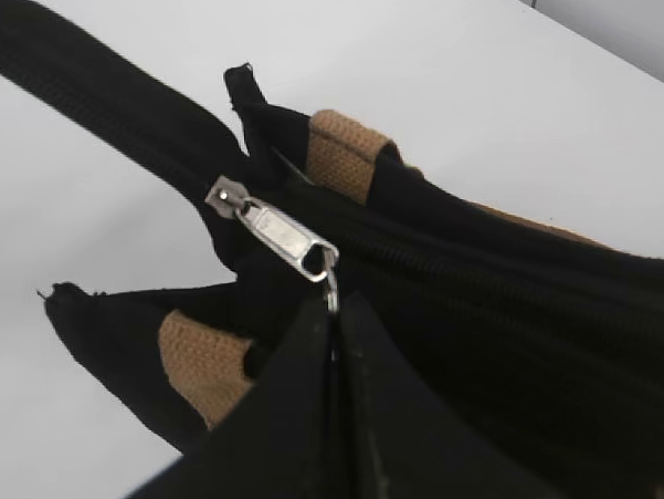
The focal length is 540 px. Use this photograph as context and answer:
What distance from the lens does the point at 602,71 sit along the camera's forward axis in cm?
38.4

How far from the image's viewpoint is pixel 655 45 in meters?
0.387

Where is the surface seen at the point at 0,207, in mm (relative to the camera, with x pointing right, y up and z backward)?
(-243, 31, -406)

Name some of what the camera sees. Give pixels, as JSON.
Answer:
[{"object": "track", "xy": [98, 97]}]

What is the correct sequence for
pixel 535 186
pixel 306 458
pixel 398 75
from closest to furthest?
pixel 306 458 < pixel 535 186 < pixel 398 75

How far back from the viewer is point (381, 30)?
1.418 feet

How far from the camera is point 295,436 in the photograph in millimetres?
71

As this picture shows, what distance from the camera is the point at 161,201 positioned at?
0.387 metres

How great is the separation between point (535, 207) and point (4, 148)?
0.400 m

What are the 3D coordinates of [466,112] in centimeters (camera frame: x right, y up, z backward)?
(9.6, 9.8, -38.3)

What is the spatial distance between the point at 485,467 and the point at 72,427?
1.049ft

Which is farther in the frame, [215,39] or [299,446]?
[215,39]

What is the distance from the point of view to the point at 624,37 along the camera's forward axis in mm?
400

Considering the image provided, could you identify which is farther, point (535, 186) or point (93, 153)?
point (93, 153)

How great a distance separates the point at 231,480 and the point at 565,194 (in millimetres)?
329

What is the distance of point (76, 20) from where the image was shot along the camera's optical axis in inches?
19.38

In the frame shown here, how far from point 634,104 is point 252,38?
29.5cm

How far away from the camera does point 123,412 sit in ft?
1.059
